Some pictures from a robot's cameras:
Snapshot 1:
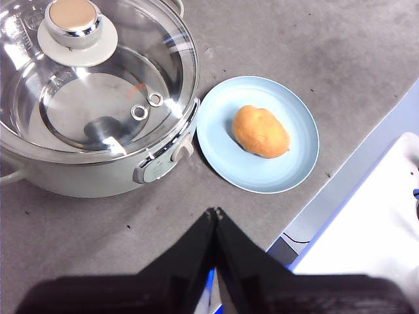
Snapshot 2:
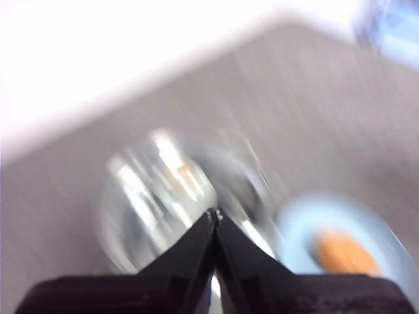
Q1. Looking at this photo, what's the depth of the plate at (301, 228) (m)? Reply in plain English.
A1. The distance from the camera to the plate at (301, 228) comes out to 0.527 m.

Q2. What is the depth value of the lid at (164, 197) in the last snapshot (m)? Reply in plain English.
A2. The estimated depth of the lid at (164, 197) in the last snapshot from the camera is 0.385 m.

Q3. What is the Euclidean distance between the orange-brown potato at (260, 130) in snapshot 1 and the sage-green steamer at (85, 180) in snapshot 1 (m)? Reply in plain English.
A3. The distance of the orange-brown potato at (260, 130) in snapshot 1 from the sage-green steamer at (85, 180) in snapshot 1 is about 0.246 m.

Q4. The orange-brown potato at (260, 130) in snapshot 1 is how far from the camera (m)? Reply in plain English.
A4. The orange-brown potato at (260, 130) in snapshot 1 sits 0.435 m from the camera.

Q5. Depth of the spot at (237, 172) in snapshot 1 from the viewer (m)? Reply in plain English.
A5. The depth of the spot at (237, 172) in snapshot 1 is 0.448 m.

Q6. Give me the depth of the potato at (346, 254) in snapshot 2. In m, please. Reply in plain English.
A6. From the lens, the potato at (346, 254) in snapshot 2 is about 0.452 m away.

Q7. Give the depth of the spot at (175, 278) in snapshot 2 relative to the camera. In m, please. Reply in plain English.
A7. The camera is separated from the spot at (175, 278) in snapshot 2 by 0.060 m.

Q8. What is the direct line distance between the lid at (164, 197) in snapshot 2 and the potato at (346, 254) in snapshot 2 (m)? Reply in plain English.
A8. In the real scene, the lid at (164, 197) in snapshot 2 and the potato at (346, 254) in snapshot 2 are separated by 0.289 m, point to point.

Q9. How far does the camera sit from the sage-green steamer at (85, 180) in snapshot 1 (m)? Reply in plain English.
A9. Along the camera's viewing axis, the sage-green steamer at (85, 180) in snapshot 1 is 0.308 m out.

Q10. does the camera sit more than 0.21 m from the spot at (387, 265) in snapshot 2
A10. Yes

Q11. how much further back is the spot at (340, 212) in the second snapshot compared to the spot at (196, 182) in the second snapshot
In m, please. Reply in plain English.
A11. The depth offset of the spot at (340, 212) in the second snapshot relative to the spot at (196, 182) in the second snapshot is 0.169 m.

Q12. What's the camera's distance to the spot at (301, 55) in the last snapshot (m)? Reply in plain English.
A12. The distance from the camera to the spot at (301, 55) in the last snapshot comes out to 0.940 m.

